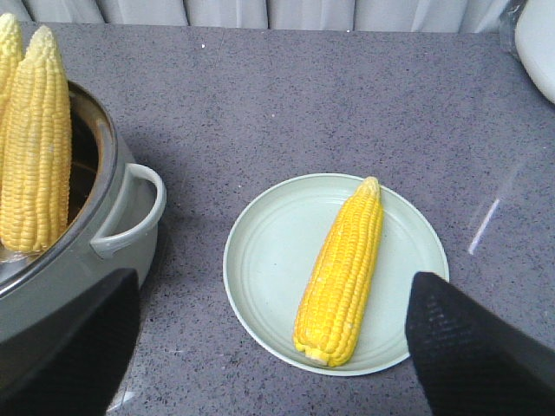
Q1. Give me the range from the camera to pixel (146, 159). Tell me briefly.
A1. The distance from the camera to pixel (146, 159) is 496 mm.

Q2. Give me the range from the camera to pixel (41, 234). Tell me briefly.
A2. The distance from the camera to pixel (41, 234) is 330 mm.

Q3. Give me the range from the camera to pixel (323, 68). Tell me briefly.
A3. The distance from the camera to pixel (323, 68) is 593 mm.

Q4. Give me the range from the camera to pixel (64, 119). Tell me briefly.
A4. The distance from the camera to pixel (64, 119) is 344 mm.

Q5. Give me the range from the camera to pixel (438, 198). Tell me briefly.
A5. The distance from the camera to pixel (438, 198) is 453 mm.

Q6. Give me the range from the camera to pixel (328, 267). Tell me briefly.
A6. The distance from the camera to pixel (328, 267) is 355 mm.

